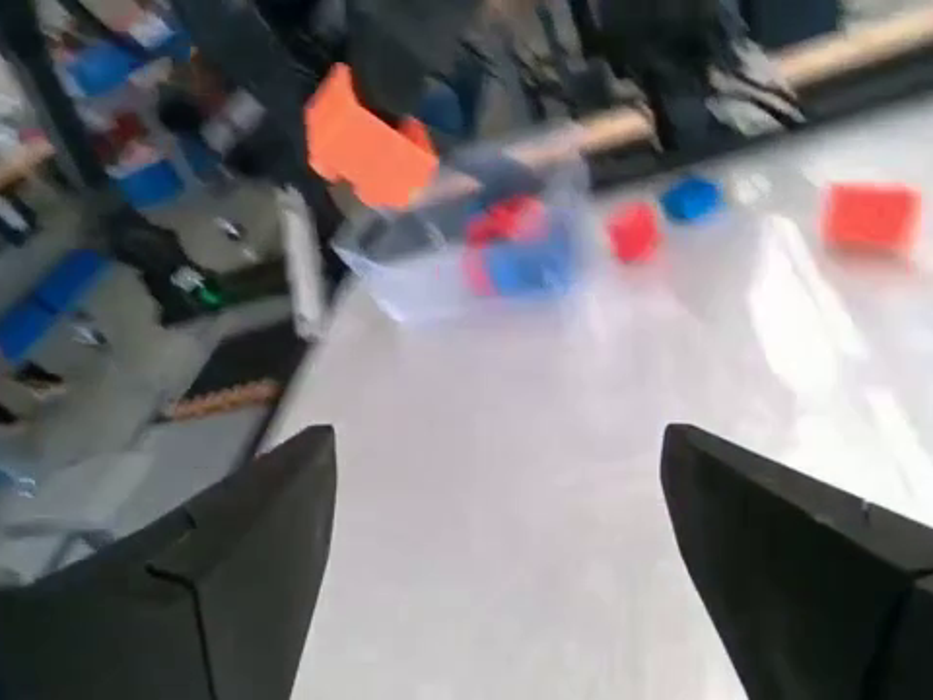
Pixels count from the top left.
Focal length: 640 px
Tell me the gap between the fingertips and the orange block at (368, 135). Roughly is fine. The orange block at (368, 135) is 11 centimeters away.
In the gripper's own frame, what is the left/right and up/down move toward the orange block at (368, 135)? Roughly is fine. Move the gripper 3 centimeters left and 5 centimeters up.
